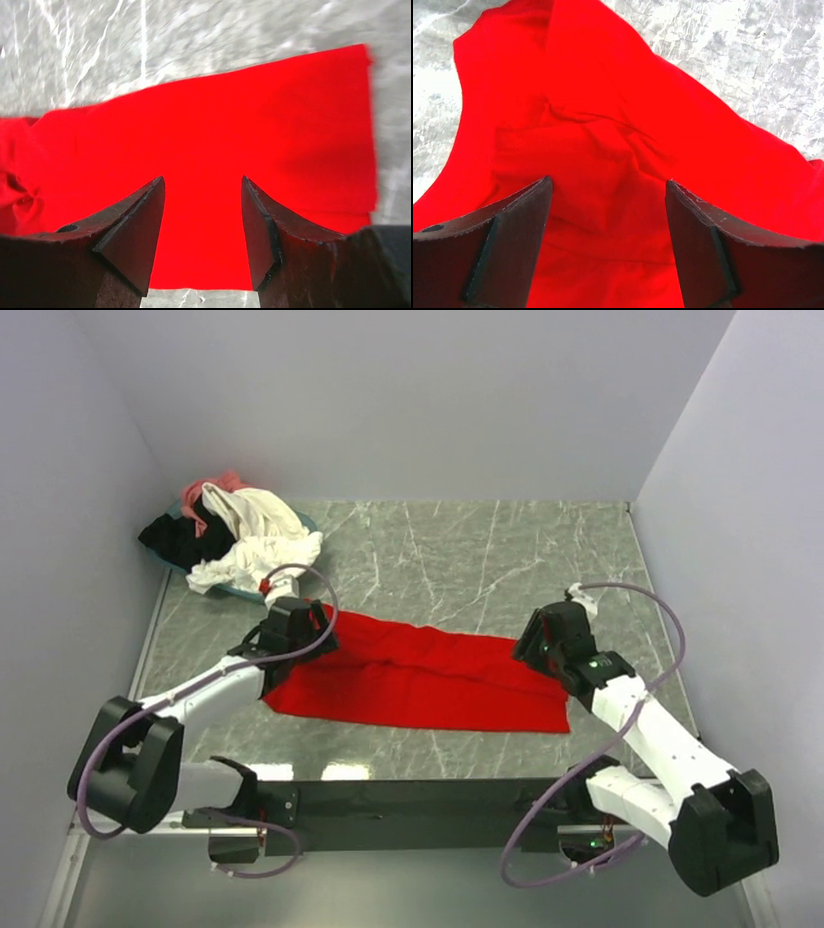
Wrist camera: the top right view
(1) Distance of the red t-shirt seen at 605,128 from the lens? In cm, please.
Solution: 18.2 cm.
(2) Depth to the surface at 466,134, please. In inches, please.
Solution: 6.4 in.
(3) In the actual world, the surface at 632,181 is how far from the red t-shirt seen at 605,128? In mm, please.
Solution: 44 mm.
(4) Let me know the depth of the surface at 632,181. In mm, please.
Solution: 188 mm.
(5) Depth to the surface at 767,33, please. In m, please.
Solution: 0.242 m.
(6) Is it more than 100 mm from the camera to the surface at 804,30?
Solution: Yes.
